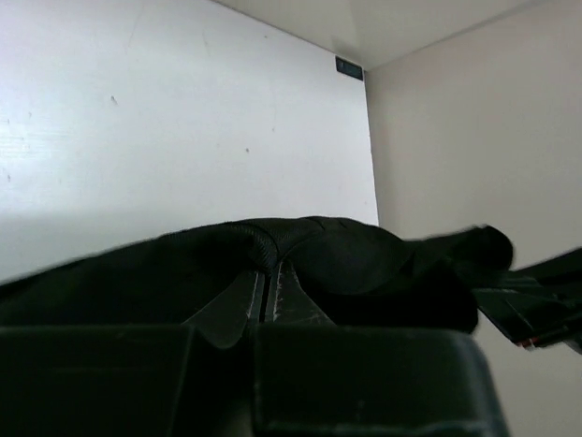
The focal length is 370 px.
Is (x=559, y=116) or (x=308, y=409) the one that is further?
(x=559, y=116)

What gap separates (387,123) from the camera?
2.800ft

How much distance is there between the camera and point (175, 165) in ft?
1.583

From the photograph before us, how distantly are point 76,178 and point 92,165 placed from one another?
0.023 m

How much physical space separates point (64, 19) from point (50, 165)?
0.534ft

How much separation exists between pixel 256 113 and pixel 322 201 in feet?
0.706

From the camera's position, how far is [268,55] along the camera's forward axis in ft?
2.086

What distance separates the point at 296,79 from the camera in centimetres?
68.9

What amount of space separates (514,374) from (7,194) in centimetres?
88.8

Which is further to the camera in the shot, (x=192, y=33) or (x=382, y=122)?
(x=382, y=122)

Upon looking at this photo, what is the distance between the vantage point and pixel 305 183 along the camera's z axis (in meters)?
0.685

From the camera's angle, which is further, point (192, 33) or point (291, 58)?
point (291, 58)

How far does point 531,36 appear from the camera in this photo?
66.6 cm

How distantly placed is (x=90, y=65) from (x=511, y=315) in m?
0.525

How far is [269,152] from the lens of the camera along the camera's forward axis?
24.35 inches

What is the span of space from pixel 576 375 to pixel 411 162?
511mm

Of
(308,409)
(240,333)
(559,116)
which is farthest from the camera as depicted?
(559,116)

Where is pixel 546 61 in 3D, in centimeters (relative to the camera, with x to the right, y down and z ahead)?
(45.5, -27.9, 65.5)

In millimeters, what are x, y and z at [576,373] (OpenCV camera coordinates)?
(526, 285, 671)

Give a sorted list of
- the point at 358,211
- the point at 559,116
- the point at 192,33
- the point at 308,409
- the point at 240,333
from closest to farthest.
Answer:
the point at 308,409 → the point at 240,333 → the point at 192,33 → the point at 559,116 → the point at 358,211

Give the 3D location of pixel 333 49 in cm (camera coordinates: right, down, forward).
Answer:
(8.8, -35.0, 76.0)

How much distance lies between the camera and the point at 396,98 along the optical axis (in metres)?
0.836

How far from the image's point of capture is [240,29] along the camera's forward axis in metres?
0.590
